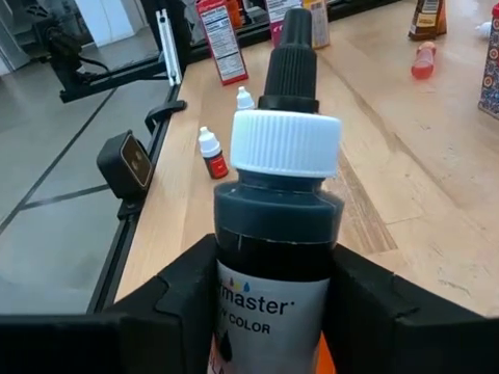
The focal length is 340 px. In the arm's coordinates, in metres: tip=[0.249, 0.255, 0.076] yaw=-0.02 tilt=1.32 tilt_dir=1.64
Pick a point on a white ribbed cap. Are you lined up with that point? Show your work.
White ribbed cap: at (286, 144)
Spot straight below the gripper: (261, 246)
Error right in the picture: about 0.017 m
Error up in the picture: about -0.008 m, after correcting for the viewing angle (in raw pixels, the point is above the landing spot)
Picture right, in the arm's axes = (cos(yaw), sin(yaw)) = (cos(-0.02), sin(-0.02)) = (1.000, -0.020)
Picture up, in the arm's axes = (-sin(yaw), cos(yaw)) = (0.020, 1.000)
Move = error right * picture right + error up * picture up = 0.017 * (1.000, -0.020) + (-0.008) * (0.020, 1.000) = (0.017, -0.008) m
Target = tip + move = (0.249, 0.255) + (0.017, -0.008) = (0.266, 0.247) m
Distance to move = sqrt(0.017^2 + (-0.008)^2) = 0.019 m
Lined up (within 0.02 m)? 0.019 < 0.02, so yes
